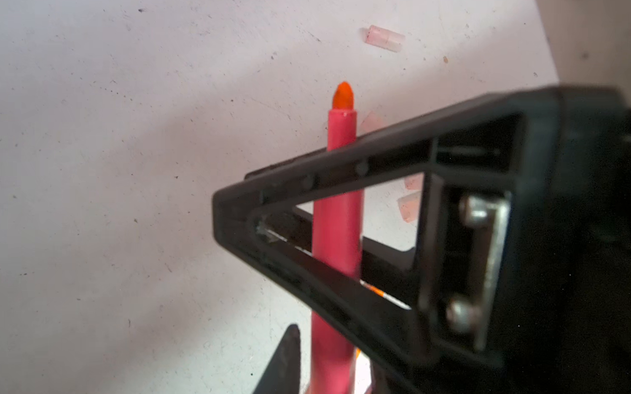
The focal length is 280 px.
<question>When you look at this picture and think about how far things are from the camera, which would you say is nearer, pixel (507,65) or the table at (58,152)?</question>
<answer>The table at (58,152) sits closer.</answer>
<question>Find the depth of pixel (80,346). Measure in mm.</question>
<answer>Approximately 175 millimeters.</answer>
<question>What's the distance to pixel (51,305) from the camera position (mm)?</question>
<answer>I'd estimate 177 millimeters.</answer>
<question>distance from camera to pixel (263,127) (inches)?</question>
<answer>It's about 9.0 inches away.</answer>
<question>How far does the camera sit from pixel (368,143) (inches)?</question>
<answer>It's 2.6 inches away.</answer>
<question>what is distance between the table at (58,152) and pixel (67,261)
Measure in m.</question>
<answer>My estimate is 0.068 meters.</answer>
